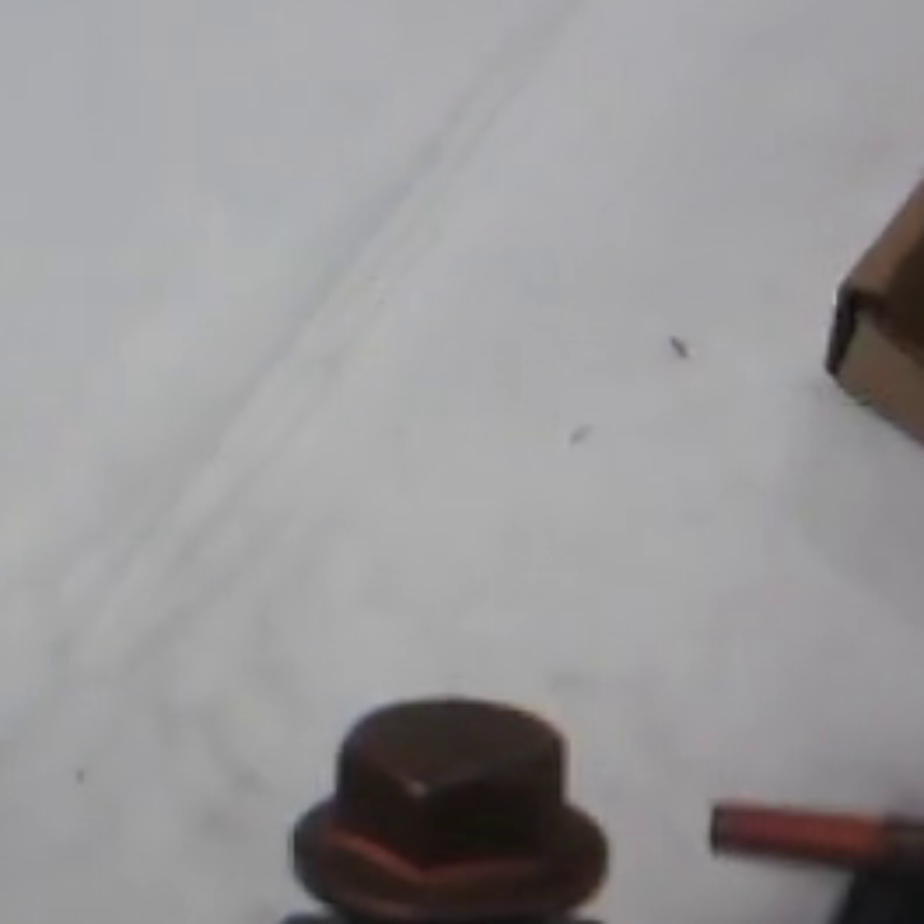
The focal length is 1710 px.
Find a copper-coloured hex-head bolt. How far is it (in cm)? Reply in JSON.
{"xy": [442, 824], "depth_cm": 10.9}
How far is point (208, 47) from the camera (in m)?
0.35
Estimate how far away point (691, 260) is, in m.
0.32
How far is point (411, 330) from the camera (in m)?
0.33
